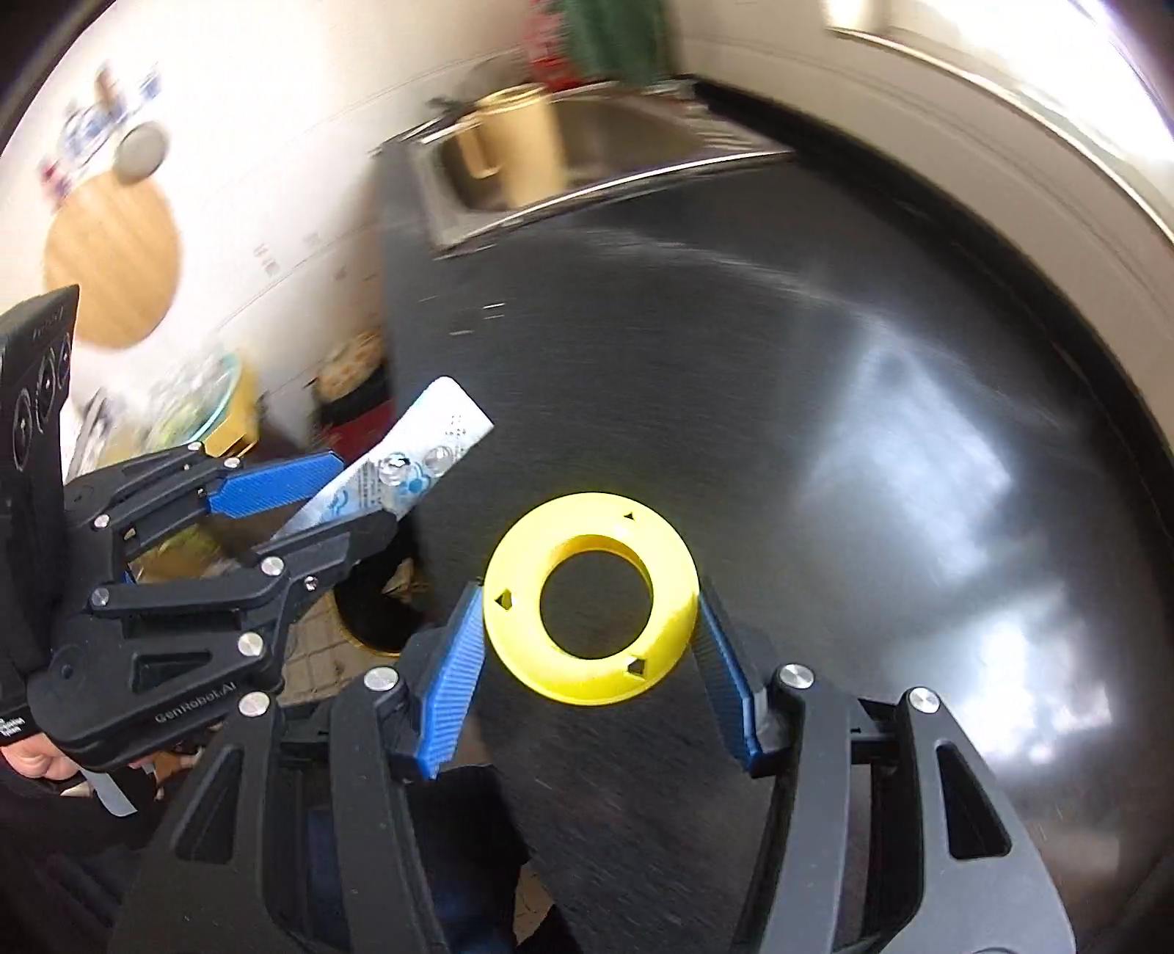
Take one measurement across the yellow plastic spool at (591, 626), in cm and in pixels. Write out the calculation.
Physical size: about 5.9 cm
Edges: (591, 492), (591, 706)
Size in the image = 706 - 492 = 214 px
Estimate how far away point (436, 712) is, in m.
0.073
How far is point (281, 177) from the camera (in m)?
0.645
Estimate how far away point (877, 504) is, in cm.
19.9
